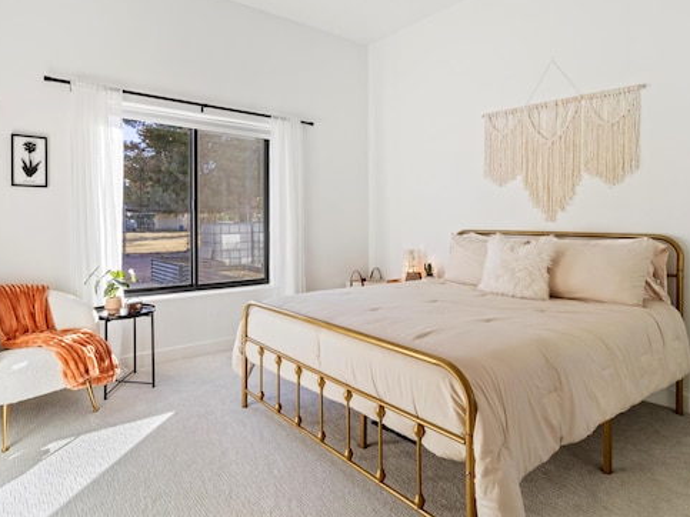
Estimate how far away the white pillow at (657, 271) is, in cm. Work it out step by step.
Endpoints: (657, 241), (659, 301)
Physical size ≈ 37.3 cm
Apparent size = √((659 − 657)² + (301 − 241)²) = 60 px
Focal length ≈ 460 px
Distance from the camera = focal length × physical size / apparent size = 460 × 37.3 / 60 = 286.0 cm
